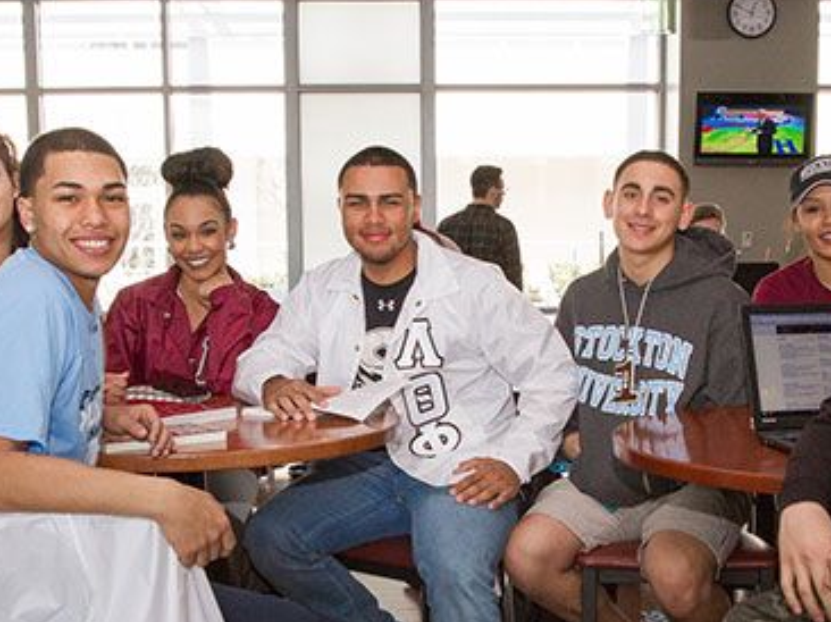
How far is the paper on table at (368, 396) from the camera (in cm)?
247.9
